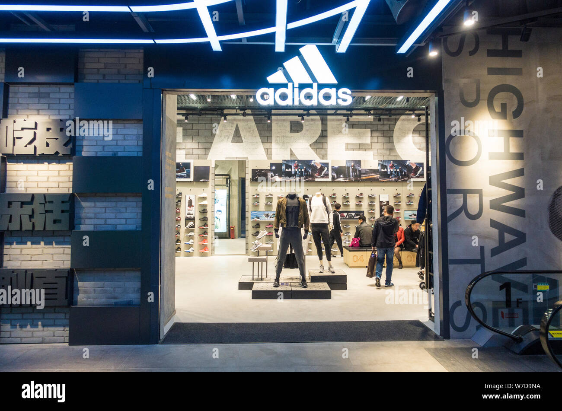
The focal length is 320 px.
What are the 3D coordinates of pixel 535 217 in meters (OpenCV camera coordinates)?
(3.19, 0.15, 3.97)

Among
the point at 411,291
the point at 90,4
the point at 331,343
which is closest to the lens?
the point at 90,4

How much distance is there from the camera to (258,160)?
34.9ft

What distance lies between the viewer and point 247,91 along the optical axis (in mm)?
4020

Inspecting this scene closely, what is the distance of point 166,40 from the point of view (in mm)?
3545

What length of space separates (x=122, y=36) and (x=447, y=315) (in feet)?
16.4

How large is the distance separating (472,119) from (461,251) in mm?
1661

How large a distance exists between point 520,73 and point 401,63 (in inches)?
59.6

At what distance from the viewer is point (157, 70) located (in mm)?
3844

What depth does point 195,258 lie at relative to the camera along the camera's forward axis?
10375 mm

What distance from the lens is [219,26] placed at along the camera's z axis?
357 cm

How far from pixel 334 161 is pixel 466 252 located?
23.4 ft

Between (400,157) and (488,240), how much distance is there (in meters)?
7.71

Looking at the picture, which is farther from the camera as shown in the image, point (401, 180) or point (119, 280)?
point (401, 180)

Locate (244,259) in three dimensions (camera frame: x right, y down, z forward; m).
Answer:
(-1.16, 1.74, 10.09)

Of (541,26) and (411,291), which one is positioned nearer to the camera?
(541,26)

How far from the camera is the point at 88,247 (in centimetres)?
370

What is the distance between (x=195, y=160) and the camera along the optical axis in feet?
35.8

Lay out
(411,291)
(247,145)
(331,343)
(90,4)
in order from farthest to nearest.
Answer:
(247,145) > (411,291) > (331,343) > (90,4)

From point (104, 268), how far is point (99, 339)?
822 mm

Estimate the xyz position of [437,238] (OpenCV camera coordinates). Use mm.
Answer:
(1980, 421, 4000)

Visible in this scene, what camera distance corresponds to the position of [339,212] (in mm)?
10758

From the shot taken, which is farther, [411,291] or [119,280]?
[411,291]
